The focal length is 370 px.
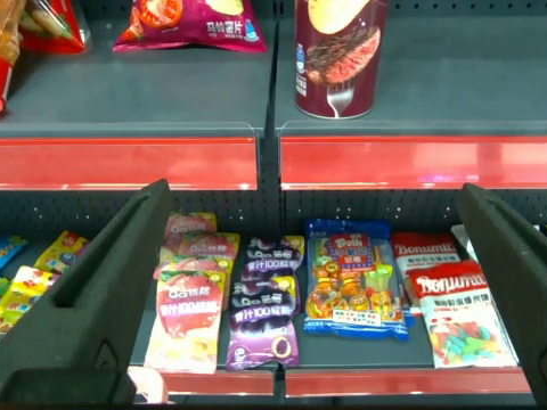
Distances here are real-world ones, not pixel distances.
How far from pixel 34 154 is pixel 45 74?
5.34 inches

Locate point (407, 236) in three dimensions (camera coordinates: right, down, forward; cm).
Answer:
(26.3, 6.2, 70.7)

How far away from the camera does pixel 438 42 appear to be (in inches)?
15.83

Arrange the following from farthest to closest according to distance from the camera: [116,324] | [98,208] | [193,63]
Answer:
[98,208]
[193,63]
[116,324]

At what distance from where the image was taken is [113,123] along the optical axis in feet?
0.94

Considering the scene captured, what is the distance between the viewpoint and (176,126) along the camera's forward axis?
27.6 centimetres

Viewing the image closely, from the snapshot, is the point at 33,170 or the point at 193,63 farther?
the point at 193,63

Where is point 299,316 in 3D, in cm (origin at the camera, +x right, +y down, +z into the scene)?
(4.4, 18.4, 60.1)

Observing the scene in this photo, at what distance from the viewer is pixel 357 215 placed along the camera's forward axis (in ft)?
2.34

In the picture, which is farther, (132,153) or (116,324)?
(132,153)

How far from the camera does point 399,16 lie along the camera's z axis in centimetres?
48.4

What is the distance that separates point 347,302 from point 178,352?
27.4 cm

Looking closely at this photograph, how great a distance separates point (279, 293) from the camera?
62.9 centimetres

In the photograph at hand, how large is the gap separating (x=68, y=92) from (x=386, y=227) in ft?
1.83

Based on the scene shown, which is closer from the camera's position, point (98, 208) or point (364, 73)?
point (364, 73)

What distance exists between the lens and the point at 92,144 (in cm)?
27.8

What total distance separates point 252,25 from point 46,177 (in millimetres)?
248

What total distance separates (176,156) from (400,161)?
16.5 centimetres

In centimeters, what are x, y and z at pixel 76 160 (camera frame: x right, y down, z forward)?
(-14.8, -3.4, 28.5)

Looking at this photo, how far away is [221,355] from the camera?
56.3cm

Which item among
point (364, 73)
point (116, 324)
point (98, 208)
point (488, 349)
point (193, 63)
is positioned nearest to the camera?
point (116, 324)

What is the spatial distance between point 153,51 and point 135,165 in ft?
0.63

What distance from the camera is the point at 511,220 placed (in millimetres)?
96
